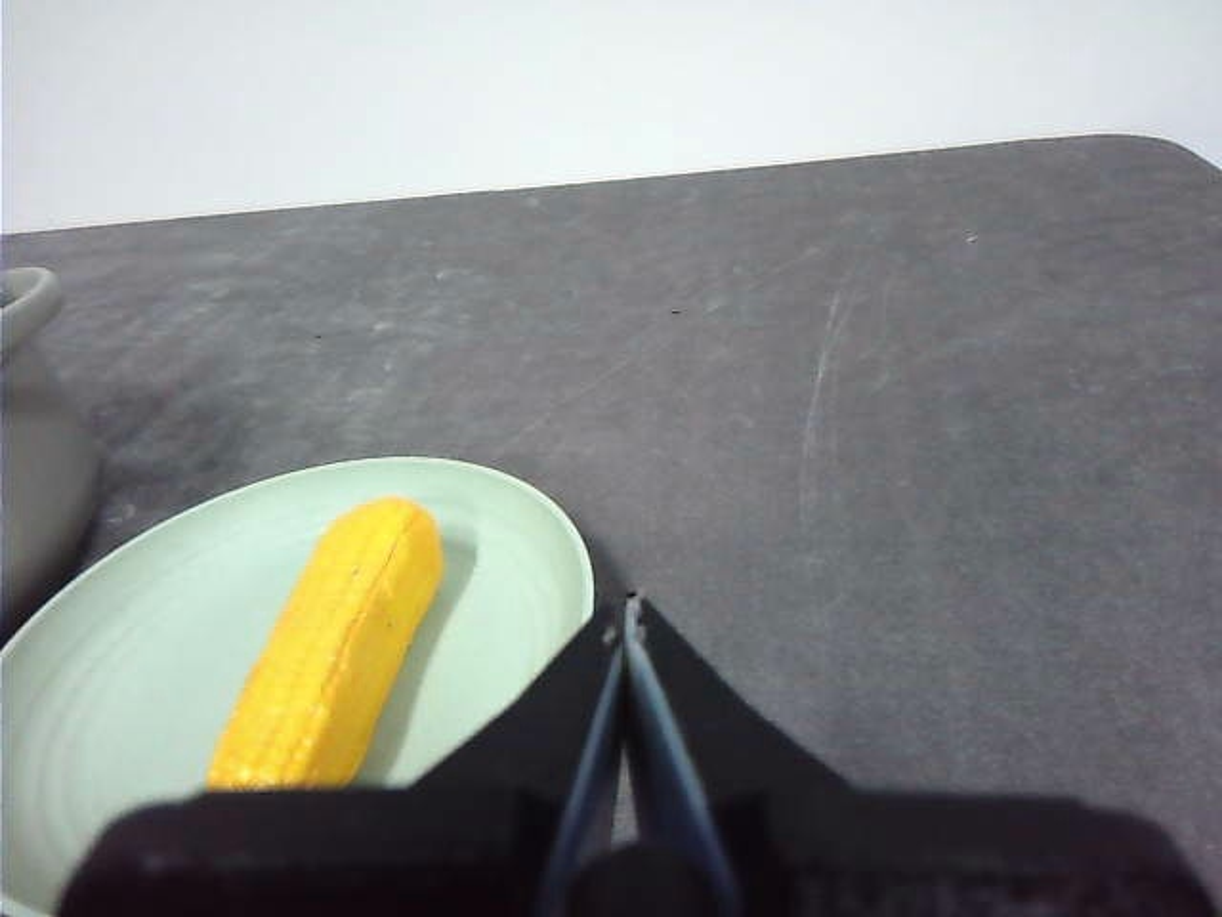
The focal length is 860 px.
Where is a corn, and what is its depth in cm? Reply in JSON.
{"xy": [308, 711], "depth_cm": 23.2}
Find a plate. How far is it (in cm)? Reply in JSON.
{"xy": [125, 677], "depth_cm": 29.8}
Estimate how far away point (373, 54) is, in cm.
70.1
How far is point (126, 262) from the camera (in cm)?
70.3
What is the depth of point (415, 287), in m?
0.58
